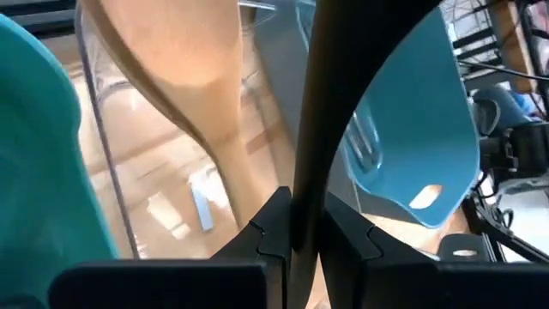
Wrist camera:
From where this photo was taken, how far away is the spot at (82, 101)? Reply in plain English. I'd estimate 192 mm.
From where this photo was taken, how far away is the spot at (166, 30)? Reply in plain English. I'd estimate 118 mm.
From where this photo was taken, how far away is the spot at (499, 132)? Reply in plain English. I'd estimate 487 mm.
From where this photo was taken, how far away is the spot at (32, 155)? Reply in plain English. I'd estimate 158 mm.
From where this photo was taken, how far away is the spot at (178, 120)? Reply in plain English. I'd estimate 136 mm.
